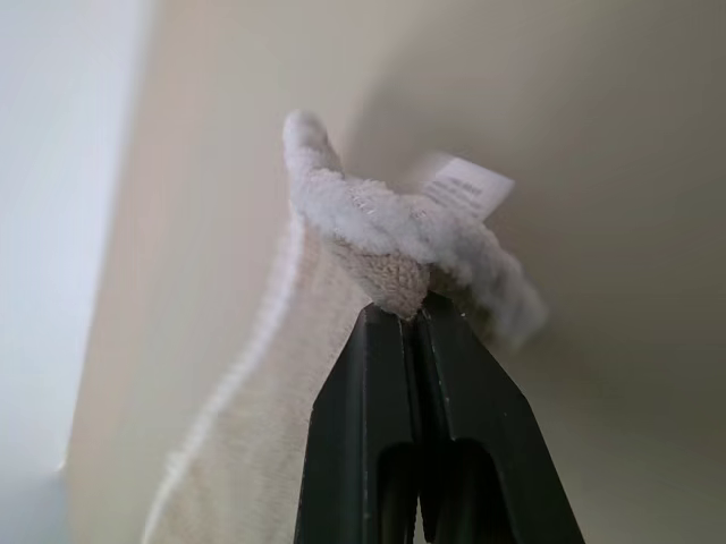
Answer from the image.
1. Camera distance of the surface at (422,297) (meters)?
0.073
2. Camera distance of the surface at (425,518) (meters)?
0.065
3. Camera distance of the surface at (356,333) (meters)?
0.072
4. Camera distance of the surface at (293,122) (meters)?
0.102
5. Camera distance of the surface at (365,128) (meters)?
0.162
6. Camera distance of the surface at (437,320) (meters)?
0.071
